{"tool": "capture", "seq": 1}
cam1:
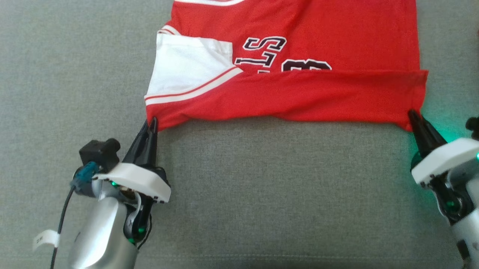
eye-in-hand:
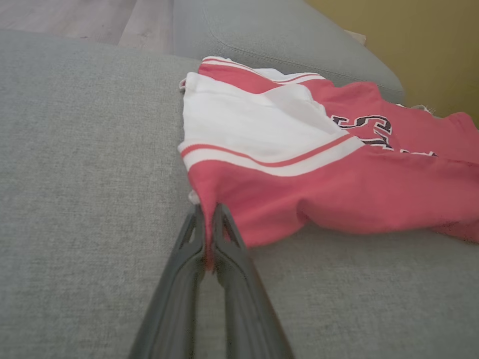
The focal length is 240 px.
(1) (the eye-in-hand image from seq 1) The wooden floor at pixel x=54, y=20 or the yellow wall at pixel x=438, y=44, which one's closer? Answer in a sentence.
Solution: That's the yellow wall.
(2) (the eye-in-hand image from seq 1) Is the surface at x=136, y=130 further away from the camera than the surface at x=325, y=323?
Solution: yes
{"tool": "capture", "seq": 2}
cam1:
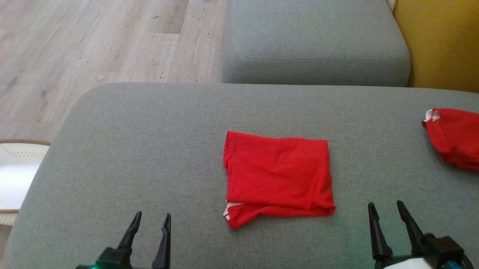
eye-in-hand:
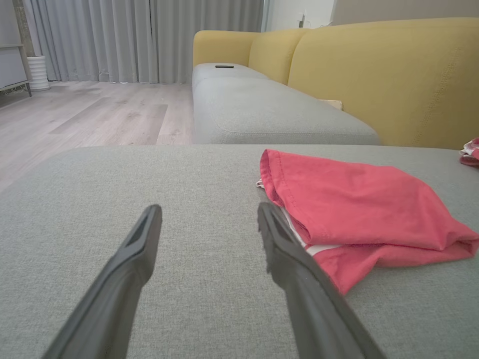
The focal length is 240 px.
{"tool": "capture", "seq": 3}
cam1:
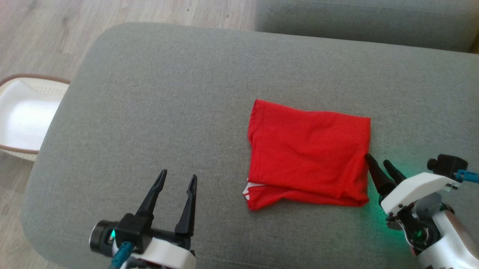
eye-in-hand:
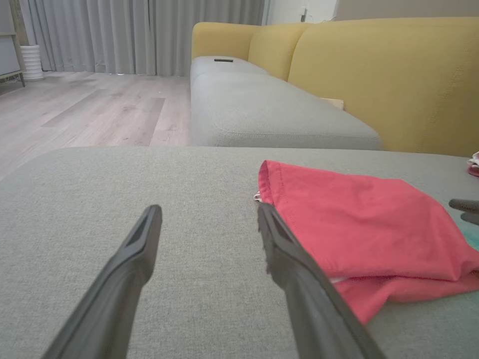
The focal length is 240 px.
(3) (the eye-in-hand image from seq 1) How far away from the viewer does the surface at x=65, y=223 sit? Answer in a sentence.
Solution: The surface at x=65, y=223 sits about 4.1 inches away.
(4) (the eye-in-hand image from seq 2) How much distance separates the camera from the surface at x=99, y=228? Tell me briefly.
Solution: Around 9.9 inches.
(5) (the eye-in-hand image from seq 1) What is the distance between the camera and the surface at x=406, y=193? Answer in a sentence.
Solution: That's 6.9 inches.
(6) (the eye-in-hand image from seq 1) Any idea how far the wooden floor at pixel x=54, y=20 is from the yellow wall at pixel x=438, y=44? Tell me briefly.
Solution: Around 59.1 inches.
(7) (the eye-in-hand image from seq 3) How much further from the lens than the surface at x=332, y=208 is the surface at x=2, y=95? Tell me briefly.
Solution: Roughly 64.6 inches farther from the camera.
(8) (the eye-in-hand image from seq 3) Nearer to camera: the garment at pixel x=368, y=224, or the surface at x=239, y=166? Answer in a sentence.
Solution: It's the garment at pixel x=368, y=224.
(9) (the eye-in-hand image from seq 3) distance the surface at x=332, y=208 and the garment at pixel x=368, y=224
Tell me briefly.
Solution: ~1.5 inches
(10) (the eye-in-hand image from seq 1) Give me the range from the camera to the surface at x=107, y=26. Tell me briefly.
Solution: Looks like 46.3 inches.
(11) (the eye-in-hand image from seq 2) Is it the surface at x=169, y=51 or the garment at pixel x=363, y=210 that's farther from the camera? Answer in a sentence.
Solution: My answer is the surface at x=169, y=51.
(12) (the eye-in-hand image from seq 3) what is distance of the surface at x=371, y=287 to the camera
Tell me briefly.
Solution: About 8.4 inches from the camera.
